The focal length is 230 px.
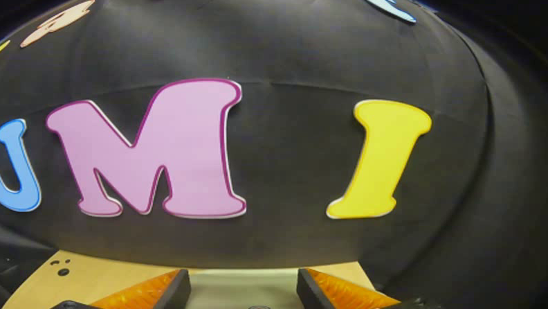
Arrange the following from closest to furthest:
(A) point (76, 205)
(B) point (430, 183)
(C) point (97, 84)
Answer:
(C) point (97, 84)
(A) point (76, 205)
(B) point (430, 183)

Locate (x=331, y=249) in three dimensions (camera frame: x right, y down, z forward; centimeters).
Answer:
(14.6, 25.1, 47.1)

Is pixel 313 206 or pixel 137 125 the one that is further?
pixel 313 206

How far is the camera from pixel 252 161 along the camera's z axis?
1.145 feet

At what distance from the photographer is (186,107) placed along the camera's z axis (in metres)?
0.30

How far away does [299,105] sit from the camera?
0.33 m

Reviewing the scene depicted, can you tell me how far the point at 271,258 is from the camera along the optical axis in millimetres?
459

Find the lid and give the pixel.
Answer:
(248, 305)

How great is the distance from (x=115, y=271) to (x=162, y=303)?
662 mm

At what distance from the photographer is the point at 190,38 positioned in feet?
0.89

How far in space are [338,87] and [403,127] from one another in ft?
0.48

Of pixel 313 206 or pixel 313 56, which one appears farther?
pixel 313 206

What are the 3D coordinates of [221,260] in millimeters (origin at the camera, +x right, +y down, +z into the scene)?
(-119, 281, 452)

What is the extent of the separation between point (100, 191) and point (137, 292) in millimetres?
346

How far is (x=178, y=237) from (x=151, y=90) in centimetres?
33.4

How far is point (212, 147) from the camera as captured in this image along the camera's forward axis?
0.33 meters

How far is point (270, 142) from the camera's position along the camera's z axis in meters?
0.34

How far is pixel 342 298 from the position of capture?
0.309 feet
